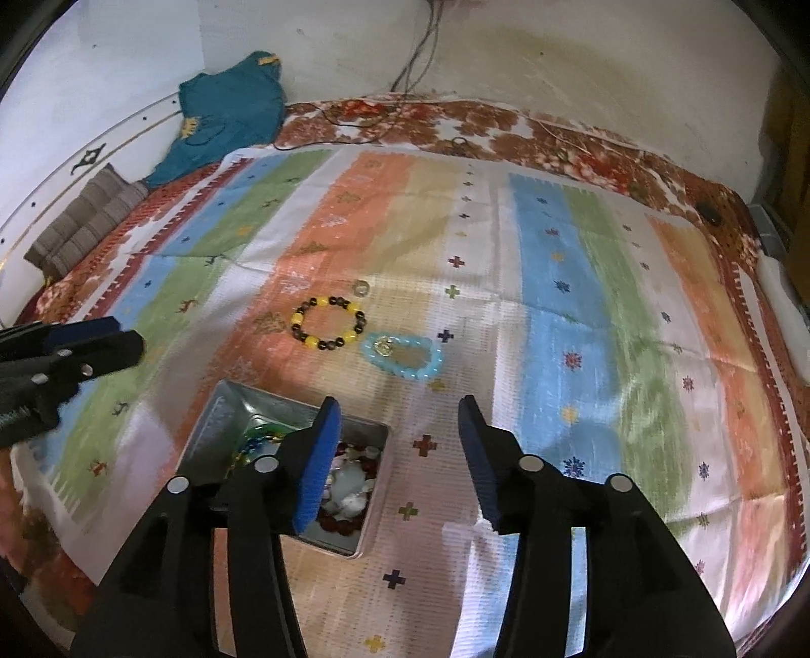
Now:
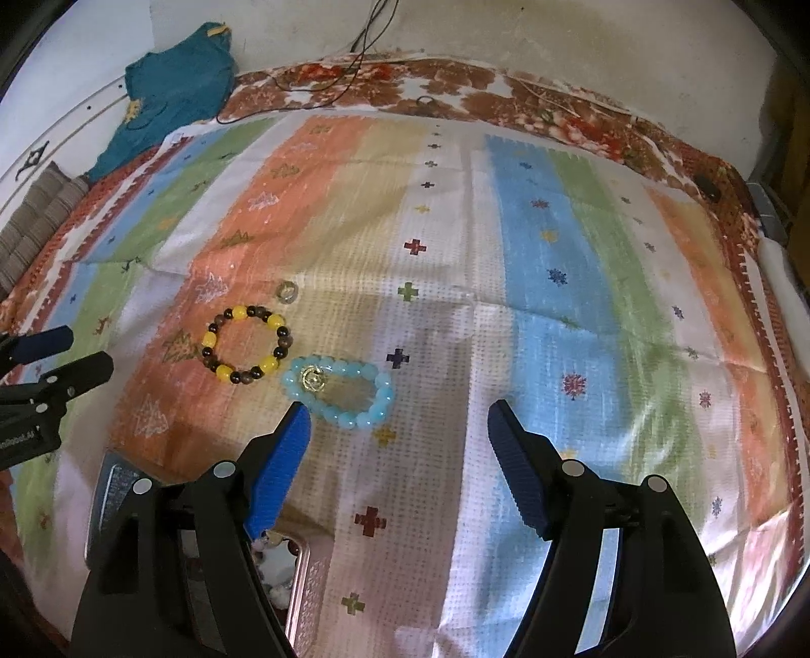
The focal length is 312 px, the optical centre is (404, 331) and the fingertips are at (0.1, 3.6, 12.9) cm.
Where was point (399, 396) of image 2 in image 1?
[447, 360]
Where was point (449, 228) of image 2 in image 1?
[481, 248]
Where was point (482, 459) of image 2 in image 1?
[506, 405]
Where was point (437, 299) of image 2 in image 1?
[473, 298]
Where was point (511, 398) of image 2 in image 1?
[524, 366]
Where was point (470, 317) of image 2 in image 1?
[496, 310]
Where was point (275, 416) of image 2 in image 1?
[353, 372]
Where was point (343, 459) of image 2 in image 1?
[406, 401]
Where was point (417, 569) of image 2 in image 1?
[461, 479]
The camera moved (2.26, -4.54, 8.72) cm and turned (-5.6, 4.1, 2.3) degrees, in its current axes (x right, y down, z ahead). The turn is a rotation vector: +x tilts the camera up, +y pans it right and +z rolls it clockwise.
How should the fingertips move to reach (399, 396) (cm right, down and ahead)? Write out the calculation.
Same point in image 1: (447, 360)
Lens distortion: small
Without the rotation = (447, 360) rotated by (5.6, -4.1, -2.3) degrees = (425, 328)
Disparity in y = 328 - 396 = -68 px
Pixels from centre = 328 - 331 = -3 px
Depth = (focal length * move down - pixels from centre * move ahead) / disparity = (312 * (-4.54) - (-3) * 8.72) / (-68) = (-1416.48 - (-26.16)) / (-68) = -1390.32 / (-68) = 20.4 cm
Right of the camera = (x - centre x) * depth / focal length = (399 - 404) * 20.4 / 312 = -0.3 cm
Down from the camera = (y - centre y) * depth / focal length = (396 - 331) * 20.4 / 312 = 4.2 cm
From the fingertips = (right, down, depth) - fingertips = (-0.3, 4.2, 20.4) - (0.1, 3.6, 12.9) = (-0.4, 0.6, 7.5) cm
Between the fingers? no
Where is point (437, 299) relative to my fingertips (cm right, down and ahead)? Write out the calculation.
Same point in image 1: (473, 298)
Lens distortion: small
Without the rotation = (473, 298) rotated by (5.6, -4.1, -2.3) degrees = (449, 265)
Disparity in y = 265 - 299 = -34 px
Pixels from centre = 265 - 331 = -66 px
Depth = (focal length * move down - pixels from centre * move ahead) / disparity = (312 * (-4.54) - (-66) * 8.72) / (-34) = (-1416.48 - (-575.52)) / (-34) = -840.96 / (-34) = 24.7 cm
Right of the camera = (x - centre x) * depth / focal length = (437 - 404) * 24.7 / 312 = 2.6 cm
Down from the camera = (y - centre y) * depth / focal length = (299 - 331) * 24.7 / 312 = -2.5 cm
From the fingertips = (right, down, depth) - fingertips = (2.6, -2.5, 24.7) - (0.1, 3.6, 12.9) = (2.5, -6.1, 11.8) cm
Between the fingers? no
